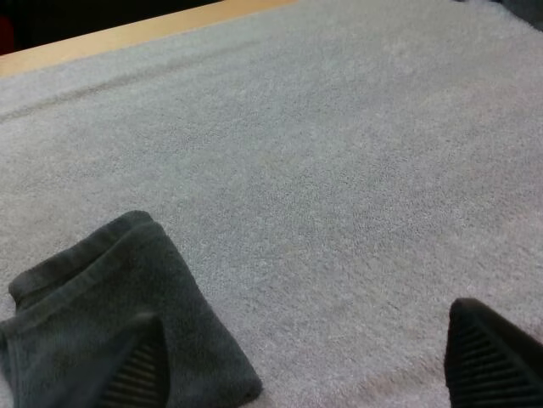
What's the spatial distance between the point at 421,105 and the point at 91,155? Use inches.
approx 9.9 inches
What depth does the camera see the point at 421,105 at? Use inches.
Maybe 15.7 inches.
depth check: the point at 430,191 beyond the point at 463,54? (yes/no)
no
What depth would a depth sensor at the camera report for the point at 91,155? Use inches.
15.2 inches, roughly.
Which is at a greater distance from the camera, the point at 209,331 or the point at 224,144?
The point at 224,144 is more distant.
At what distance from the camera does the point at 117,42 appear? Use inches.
Its depth is about 19.0 inches.
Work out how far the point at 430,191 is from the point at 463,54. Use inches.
Estimated: 6.4 inches.
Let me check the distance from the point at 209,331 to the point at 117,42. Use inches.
About 12.9 inches, straight-line.
